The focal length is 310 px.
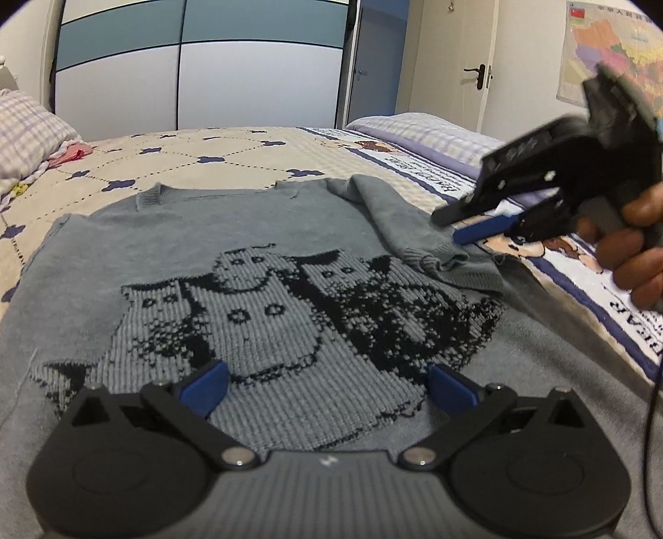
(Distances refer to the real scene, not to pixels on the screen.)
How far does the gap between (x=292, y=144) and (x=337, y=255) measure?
582 mm

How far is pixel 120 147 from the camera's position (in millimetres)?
700

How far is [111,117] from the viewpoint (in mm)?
1109

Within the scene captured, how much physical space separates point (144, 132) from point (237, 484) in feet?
5.718

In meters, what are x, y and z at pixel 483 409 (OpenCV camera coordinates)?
(0.045, 0.034, 0.077)

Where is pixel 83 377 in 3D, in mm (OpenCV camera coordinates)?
(-114, 40, 106)

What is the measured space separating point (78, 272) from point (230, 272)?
0.371 feet

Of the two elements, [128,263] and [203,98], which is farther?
[203,98]

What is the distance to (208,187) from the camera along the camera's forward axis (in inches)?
15.28

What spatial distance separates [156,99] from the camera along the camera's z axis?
116.1 centimetres

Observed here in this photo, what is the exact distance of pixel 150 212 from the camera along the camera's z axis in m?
0.268

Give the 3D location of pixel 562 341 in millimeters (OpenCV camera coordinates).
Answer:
(160, 34, 166)

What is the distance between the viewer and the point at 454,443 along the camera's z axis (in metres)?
0.063

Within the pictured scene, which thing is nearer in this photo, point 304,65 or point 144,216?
point 144,216

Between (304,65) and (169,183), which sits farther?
(304,65)

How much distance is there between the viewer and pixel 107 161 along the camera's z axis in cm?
54.9

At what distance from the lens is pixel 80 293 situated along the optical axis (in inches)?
5.75

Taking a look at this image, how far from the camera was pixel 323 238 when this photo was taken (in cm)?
26.0

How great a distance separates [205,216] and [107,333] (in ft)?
0.564

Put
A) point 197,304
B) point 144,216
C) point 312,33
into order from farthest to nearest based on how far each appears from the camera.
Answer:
point 312,33 → point 144,216 → point 197,304

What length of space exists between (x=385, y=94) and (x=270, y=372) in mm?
3330

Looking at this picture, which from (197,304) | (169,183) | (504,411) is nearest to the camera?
(504,411)

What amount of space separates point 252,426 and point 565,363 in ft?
0.604
